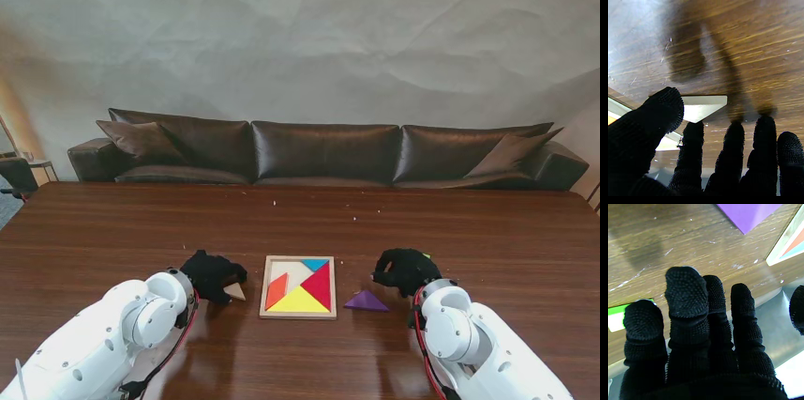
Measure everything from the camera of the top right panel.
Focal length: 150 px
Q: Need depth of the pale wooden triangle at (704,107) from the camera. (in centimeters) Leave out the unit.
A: 12.2
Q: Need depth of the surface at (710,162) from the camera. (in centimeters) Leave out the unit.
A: 39.7
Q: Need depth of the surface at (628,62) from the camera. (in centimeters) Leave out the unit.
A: 10.1
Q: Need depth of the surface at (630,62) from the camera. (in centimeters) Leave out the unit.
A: 10.0
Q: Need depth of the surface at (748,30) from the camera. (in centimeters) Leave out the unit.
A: 7.1
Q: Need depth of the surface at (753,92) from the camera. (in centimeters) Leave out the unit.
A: 11.1
